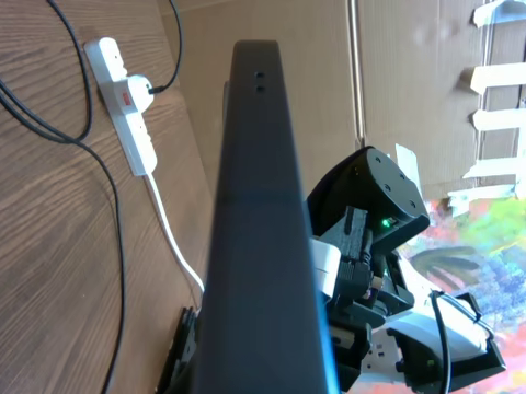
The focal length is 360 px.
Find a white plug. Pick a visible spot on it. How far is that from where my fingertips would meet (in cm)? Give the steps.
Where the fingertips would meet: pixel (256, 323), depth ≈ 9.5 cm
White plug: pixel (128, 99), depth ≈ 50.3 cm
Ahead = object depth - fingertip depth = 50.3 - 9.5 = 40.8 cm
Right of the fingertips ≈ -18.4 cm
Down from the fingertips ≈ -17.4 cm
Straight-line distance = sqrt(ahead^2 + right^2 + down^2) = sqrt(40.8^2 + (-18.4)^2 + (-17.4)^2) = 48.0 cm
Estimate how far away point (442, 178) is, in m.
0.999
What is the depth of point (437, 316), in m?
0.353
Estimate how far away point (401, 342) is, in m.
0.442
